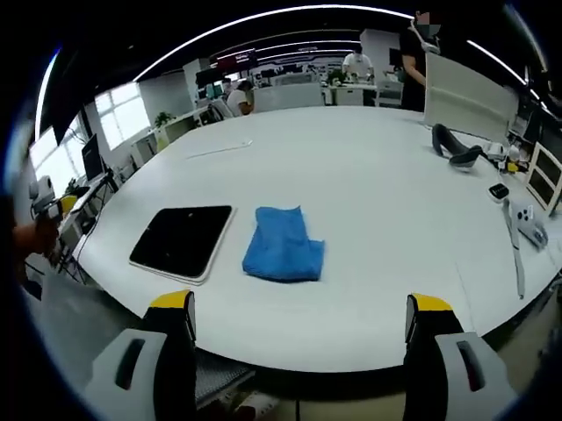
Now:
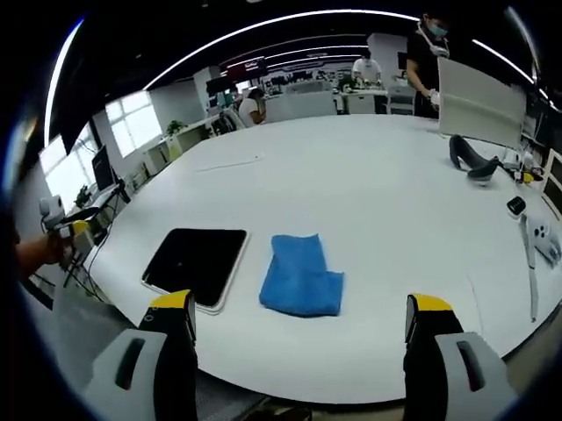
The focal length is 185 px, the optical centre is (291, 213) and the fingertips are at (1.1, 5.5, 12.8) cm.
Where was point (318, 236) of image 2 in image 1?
[300, 208]
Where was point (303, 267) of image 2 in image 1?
[285, 235]
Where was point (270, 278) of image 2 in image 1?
[253, 246]
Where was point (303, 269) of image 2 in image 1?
[285, 238]
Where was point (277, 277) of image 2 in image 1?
[260, 245]
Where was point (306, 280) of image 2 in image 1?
[288, 247]
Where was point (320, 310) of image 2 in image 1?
[301, 274]
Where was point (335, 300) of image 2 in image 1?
[315, 265]
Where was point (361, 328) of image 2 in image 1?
[343, 295]
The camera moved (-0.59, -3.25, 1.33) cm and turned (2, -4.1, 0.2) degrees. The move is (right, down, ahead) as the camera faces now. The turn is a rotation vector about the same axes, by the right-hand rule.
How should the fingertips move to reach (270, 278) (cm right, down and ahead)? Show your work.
In image 1: (253, 246)
Lens distortion: small
Corrected for the turn = (253, 246) rotated by (-2, 4.1, -0.2) degrees = (267, 252)
Shift in y = 252 - 278 = -26 px
Pixels from centre = 252 - 213 = 39 px
Depth = (focal length · move down - pixels from centre · move ahead) / shift = (185 · (-3.25) - 39 · 1.33) / (-26) = (-601.25 - 51.87) / (-26) = -653.12 / (-26) = 25.1 cm
Right of the camera ≈ -3.0 cm
Down from the camera ≈ 9.3 cm
From the fingertips = (right, down, depth) - fingertips = (-3.0, 9.3, 25.1) - (1.1, 5.5, 12.8) = (-4.1, 3.8, 12.3) cm
Would the fingertips close on that exact spot? no
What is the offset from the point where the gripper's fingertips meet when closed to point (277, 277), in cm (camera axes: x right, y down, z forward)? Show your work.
In image 1: (260, 245)
Lens distortion: small
Corrected for the turn = (260, 245) rotated by (-2, 4.1, -0.2) degrees = (273, 251)
Shift in y = 251 - 277 = -26 px
Pixels from centre = 251 - 213 = 38 px
Depth = (focal length · move down - pixels from centre · move ahead) / shift = (185 · (-3.25) - 38 · 1.33) / (-26) = (-601.25 - 50.54) / (-26) = -651.79 / (-26) = 25.1 cm
Right of the camera ≈ -2.0 cm
Down from the camera ≈ 9.1 cm
From the fingertips = (right, down, depth) - fingertips = (-2.0, 9.1, 25.1) - (1.1, 5.5, 12.8) = (-3.1, 3.6, 12.3) cm
Would the fingertips close on that exact spot? no
